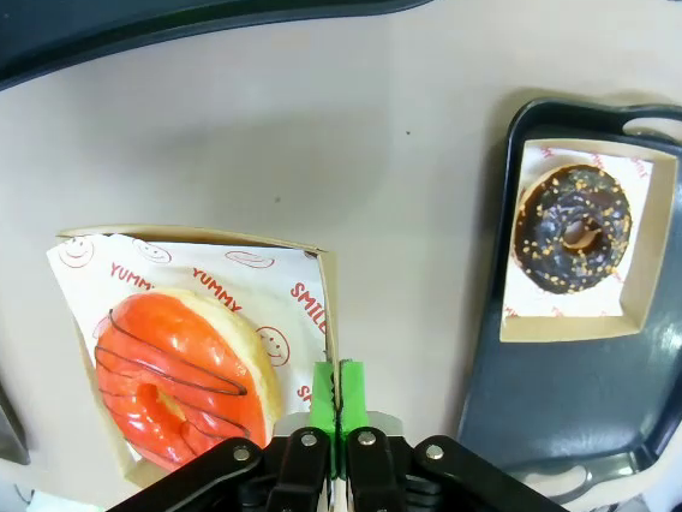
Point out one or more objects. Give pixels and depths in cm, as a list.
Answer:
- red donut (179, 375): 14.2 cm

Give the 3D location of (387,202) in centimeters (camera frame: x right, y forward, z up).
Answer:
(3.2, 29.8, 3.7)

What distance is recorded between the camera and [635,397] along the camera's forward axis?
0.371 meters

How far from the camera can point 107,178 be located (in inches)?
11.36

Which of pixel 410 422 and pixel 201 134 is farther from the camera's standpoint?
pixel 410 422

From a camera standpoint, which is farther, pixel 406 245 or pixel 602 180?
pixel 406 245

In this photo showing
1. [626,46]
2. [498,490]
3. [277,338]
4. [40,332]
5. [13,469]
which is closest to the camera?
[498,490]

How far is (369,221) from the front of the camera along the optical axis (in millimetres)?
304

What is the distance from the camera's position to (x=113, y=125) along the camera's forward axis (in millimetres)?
273

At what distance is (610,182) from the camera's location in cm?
25.3

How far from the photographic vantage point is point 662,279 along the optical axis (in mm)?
317

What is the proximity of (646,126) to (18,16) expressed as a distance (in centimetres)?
49.3

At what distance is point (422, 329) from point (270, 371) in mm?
210

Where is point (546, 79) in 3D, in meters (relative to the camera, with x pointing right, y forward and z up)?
(0.144, 0.263, 0.123)

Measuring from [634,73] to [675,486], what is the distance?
6.332ft

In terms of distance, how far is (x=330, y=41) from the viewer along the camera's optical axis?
0.841 feet

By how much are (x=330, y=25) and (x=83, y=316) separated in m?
0.221

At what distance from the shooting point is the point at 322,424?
0.371 ft
